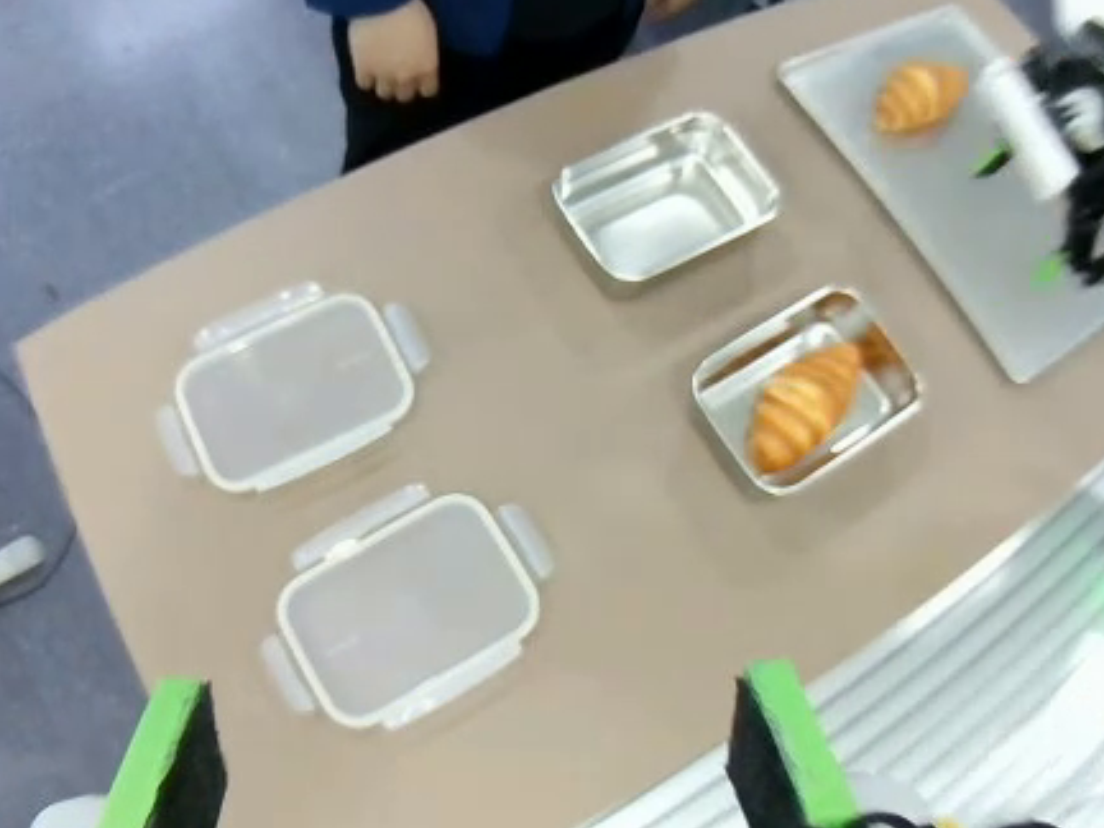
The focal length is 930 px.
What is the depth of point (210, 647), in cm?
70.3
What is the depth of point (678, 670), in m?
0.701
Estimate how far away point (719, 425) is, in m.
0.716
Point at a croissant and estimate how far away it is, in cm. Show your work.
Location: (811, 392)
Endpoints: (776, 376), (830, 430)
Apparent span = sqrt((830 - 776)^2 + (430 - 376)^2) = 76 px
Physical span ≈ 6.4 cm
Depth = focal length * physical span / apparent span = 930 * 6.4 / 76 = 78.3 cm
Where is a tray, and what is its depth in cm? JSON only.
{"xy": [831, 315], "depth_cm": 78.0}
